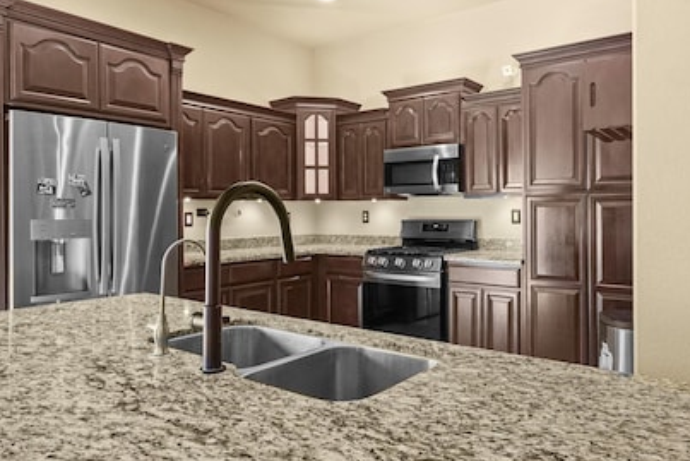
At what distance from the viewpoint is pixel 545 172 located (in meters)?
3.17

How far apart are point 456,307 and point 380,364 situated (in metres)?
2.56

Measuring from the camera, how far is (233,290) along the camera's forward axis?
4.04 m

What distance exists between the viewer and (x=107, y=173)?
10.1ft

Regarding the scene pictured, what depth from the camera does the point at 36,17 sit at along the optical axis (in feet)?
9.36

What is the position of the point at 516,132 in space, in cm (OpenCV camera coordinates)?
(129, -73, 369)

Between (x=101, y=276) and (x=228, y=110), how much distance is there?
181 centimetres

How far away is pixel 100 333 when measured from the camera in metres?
1.49

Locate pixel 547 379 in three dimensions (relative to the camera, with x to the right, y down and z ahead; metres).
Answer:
(0.40, 0.29, 0.99)

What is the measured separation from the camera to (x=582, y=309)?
9.85 feet

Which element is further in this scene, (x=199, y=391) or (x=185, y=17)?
(x=185, y=17)

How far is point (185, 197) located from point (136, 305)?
2418 millimetres

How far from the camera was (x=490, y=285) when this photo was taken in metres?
3.51

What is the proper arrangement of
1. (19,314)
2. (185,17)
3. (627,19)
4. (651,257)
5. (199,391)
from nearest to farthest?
(199,391), (651,257), (19,314), (627,19), (185,17)

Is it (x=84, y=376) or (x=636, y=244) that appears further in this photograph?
(x=636, y=244)

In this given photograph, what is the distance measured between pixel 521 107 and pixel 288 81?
2.62m

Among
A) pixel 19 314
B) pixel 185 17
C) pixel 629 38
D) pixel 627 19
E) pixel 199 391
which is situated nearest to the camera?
pixel 199 391

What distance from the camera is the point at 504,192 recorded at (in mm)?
3767

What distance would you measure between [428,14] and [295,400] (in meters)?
4.27

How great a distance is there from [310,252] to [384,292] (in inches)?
33.4

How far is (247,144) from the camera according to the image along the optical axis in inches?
176

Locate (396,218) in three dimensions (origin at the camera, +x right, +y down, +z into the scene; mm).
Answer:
(507, -121, 4871)

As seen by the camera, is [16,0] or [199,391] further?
[16,0]
